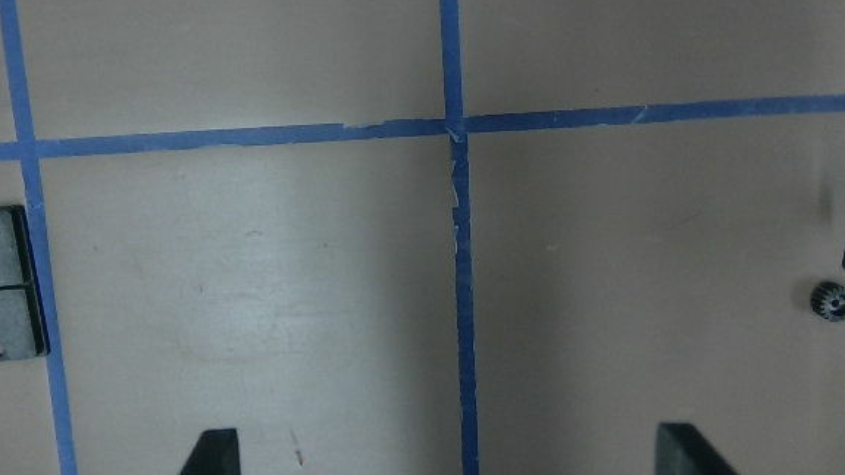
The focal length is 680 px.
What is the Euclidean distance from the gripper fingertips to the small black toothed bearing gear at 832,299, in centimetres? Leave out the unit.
34.1
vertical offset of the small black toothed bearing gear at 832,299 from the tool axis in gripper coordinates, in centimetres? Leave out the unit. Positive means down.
3.0
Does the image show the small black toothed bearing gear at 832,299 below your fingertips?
no
